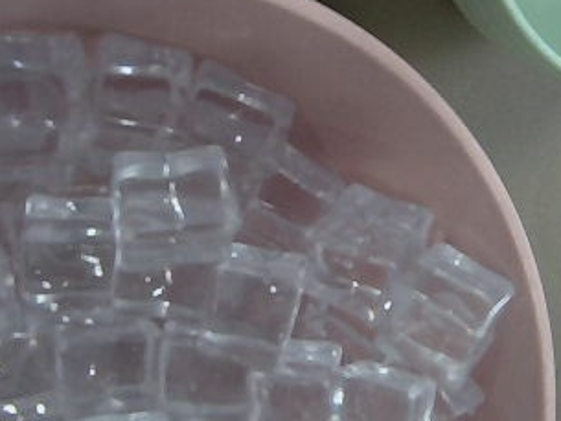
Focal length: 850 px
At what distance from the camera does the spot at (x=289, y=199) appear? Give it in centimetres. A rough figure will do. 20
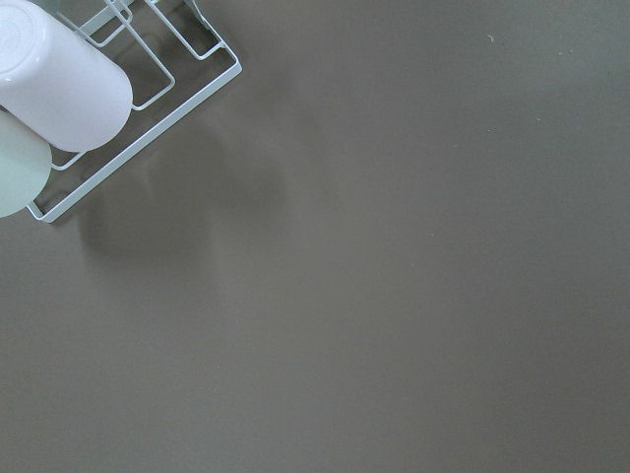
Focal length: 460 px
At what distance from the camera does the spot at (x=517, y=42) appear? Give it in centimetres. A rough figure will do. 40
